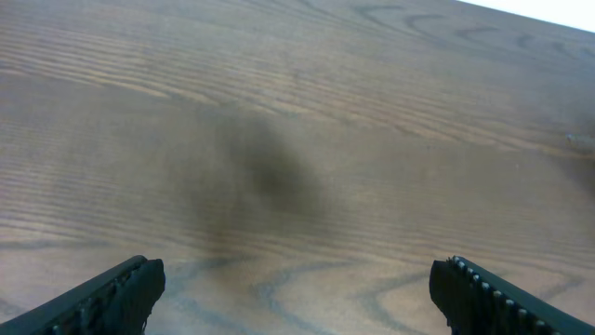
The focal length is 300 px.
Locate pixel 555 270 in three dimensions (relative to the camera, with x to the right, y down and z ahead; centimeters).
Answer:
(32.2, 12.9, 37.7)

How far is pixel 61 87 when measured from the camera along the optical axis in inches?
13.75

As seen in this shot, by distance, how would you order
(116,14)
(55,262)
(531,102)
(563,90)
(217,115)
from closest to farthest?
1. (55,262)
2. (217,115)
3. (116,14)
4. (531,102)
5. (563,90)

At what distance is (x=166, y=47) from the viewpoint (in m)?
0.405

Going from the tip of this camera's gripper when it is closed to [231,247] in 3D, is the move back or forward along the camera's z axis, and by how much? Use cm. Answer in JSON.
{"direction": "forward", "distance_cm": 21.6}

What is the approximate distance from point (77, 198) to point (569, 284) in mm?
575

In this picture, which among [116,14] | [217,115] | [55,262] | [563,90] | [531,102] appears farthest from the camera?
[563,90]

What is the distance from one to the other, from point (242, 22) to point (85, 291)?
1.508ft

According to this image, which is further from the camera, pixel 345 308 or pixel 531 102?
pixel 531 102

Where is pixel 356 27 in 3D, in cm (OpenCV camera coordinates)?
(9.4, -23.4, 50.2)

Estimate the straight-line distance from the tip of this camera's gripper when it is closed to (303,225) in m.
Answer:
0.243

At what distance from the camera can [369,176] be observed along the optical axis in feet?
1.251

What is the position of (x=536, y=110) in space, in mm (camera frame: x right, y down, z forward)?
(400, -97, 504)

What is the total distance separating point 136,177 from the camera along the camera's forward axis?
1.056 feet

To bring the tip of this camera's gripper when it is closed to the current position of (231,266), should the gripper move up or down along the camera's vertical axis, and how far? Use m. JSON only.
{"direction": "down", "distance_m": 0.065}

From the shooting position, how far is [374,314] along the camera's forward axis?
1.020 ft

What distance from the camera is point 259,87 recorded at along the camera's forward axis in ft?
1.334

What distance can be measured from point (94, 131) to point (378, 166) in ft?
1.109

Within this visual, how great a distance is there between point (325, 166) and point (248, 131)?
104 mm

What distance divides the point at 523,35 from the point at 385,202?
510 millimetres

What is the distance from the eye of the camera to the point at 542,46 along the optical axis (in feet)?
1.946

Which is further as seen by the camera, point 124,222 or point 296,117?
point 296,117

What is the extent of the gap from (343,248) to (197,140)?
0.684ft

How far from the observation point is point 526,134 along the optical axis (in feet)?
1.552

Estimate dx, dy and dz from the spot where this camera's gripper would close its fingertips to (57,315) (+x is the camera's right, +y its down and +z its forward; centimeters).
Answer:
(-4.8, -0.4, -3.5)

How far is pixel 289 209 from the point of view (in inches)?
13.43

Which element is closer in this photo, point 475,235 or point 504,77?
point 475,235
